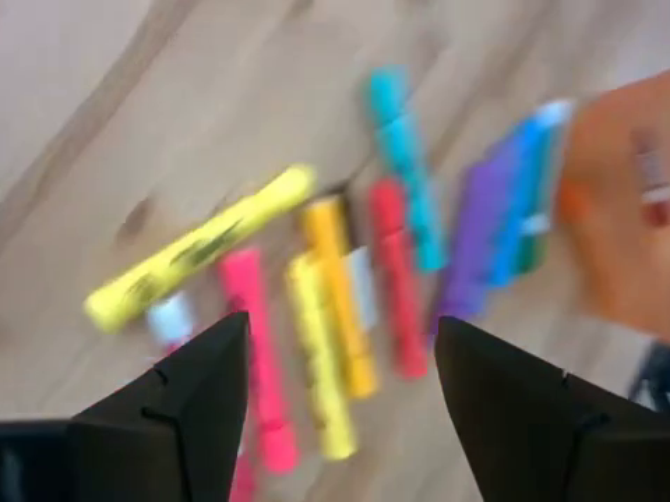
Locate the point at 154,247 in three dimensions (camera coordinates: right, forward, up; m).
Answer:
(-0.087, 0.211, 0.002)

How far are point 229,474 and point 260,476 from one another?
184 millimetres

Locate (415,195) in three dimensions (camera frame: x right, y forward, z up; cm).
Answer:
(4.7, 26.9, 3.2)

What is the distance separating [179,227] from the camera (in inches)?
8.52

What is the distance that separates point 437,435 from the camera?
32.1 cm

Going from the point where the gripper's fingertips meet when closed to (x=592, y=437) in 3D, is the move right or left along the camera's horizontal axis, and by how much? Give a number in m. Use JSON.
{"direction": "right", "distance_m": 0.029}

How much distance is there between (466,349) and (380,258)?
184 millimetres

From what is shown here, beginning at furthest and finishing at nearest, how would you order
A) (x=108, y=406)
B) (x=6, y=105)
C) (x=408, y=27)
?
(x=408, y=27) → (x=6, y=105) → (x=108, y=406)

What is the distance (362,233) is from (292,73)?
9.7 cm

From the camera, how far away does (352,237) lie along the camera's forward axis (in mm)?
261

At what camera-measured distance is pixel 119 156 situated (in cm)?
20.0

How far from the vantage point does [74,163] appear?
19.1cm

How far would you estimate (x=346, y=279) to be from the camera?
0.25 metres

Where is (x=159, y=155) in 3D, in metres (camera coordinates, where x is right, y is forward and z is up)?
(-0.083, 0.208, 0.045)

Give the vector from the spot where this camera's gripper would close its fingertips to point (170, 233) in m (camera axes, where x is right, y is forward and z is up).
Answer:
(-0.083, 0.105, 0.028)

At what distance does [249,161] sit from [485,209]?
158mm

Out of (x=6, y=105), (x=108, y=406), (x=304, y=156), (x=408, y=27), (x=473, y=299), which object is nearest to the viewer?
(x=108, y=406)

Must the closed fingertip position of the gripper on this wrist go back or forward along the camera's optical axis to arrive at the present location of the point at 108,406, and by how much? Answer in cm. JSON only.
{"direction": "back", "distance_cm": 4.9}

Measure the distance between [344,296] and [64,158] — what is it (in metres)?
0.15

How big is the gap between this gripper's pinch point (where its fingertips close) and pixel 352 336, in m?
0.15

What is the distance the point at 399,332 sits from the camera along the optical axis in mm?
280

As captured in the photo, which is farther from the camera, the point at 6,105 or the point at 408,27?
the point at 408,27

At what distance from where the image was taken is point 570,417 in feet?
0.21

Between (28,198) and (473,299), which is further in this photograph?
(473,299)

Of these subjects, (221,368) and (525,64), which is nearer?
(221,368)

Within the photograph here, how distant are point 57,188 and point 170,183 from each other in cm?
4.8

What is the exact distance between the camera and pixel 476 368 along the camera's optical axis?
87mm
